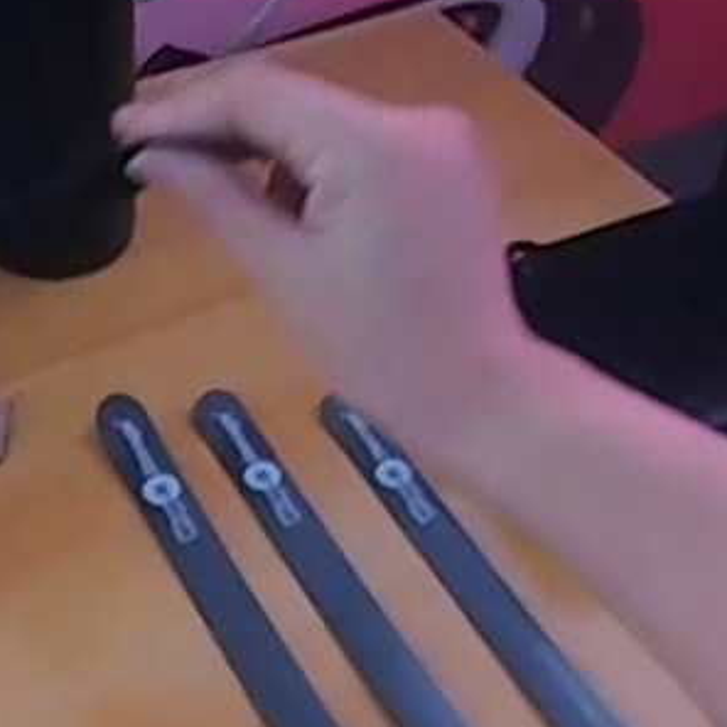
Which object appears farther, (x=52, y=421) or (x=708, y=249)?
(x=708, y=249)

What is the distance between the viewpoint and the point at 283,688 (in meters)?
0.46

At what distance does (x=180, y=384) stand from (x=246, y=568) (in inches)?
3.81

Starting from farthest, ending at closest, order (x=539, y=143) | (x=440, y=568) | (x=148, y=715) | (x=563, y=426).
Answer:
1. (x=539, y=143)
2. (x=440, y=568)
3. (x=148, y=715)
4. (x=563, y=426)

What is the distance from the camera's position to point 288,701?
1.497 ft

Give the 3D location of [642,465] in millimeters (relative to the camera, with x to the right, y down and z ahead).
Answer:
(72, 26, 368)

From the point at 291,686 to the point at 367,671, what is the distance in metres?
0.03

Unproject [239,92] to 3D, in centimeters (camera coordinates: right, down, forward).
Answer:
(-3.3, -7.1, 36.6)

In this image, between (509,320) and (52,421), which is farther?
(52,421)

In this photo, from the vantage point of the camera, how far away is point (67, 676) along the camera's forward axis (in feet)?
1.52

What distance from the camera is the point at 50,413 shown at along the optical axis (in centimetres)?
53.8

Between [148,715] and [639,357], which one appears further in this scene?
[639,357]

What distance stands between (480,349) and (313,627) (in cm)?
15.2

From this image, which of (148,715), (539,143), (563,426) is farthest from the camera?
(539,143)

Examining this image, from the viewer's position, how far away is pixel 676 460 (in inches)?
14.49

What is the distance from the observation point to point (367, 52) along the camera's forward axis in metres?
0.80

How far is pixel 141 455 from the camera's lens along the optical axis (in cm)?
52.3

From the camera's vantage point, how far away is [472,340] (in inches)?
14.50

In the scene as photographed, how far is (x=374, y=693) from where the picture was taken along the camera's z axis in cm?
46.2

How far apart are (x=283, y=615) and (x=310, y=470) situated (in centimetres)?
6.2

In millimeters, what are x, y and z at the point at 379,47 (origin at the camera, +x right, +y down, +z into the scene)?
(9, -182, 805)

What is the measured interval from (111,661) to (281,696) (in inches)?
2.25

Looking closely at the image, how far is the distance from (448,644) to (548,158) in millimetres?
321
